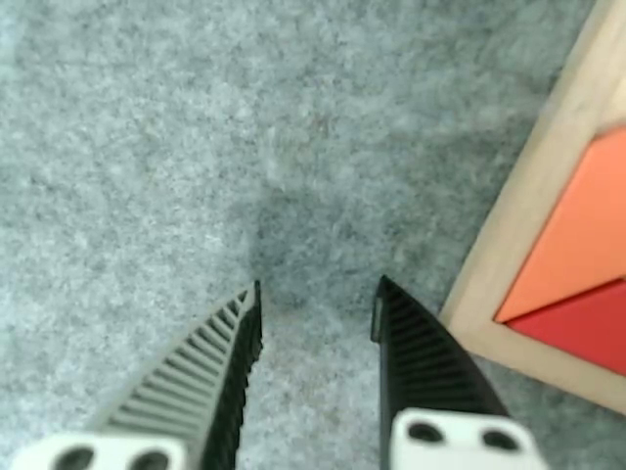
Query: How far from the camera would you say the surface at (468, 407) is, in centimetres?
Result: 7.7 cm
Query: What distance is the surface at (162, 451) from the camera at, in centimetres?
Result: 6.8 cm
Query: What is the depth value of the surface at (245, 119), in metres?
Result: 0.107 m
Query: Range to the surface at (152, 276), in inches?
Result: 4.6 in
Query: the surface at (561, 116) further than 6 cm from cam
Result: Yes
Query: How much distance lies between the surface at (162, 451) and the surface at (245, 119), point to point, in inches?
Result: 2.8 in
